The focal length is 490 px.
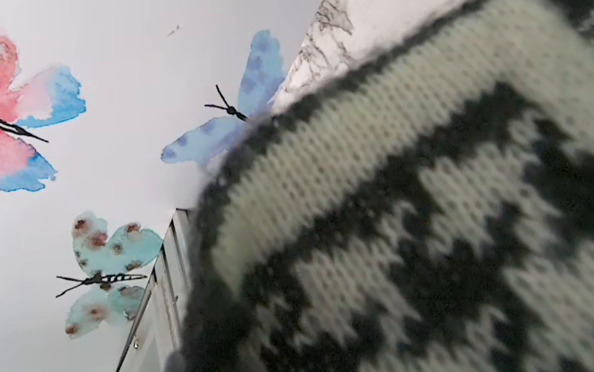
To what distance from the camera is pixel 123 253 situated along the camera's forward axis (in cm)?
46.7

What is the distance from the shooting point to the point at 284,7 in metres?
0.372

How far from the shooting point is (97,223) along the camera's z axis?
17.04 inches

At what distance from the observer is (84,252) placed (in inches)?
17.57

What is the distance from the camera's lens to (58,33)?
31.6 centimetres

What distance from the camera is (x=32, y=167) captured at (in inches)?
14.70

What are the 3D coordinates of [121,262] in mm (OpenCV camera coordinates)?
(-173, 70, 472)

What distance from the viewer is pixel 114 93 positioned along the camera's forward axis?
0.362 meters

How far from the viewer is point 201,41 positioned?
1.193 ft

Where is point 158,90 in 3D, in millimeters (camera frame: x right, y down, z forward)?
(-112, -71, 375)

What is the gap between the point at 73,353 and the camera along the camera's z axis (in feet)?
1.692
